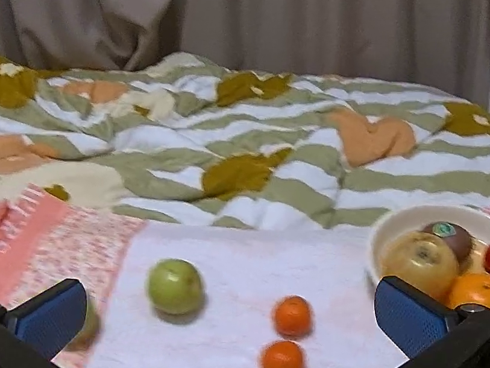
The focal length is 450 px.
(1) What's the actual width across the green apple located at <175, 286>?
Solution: 5.1 cm.
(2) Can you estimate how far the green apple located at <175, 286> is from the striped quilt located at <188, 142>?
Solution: 66.2 cm.
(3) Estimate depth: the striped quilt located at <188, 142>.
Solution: 102.8 cm.
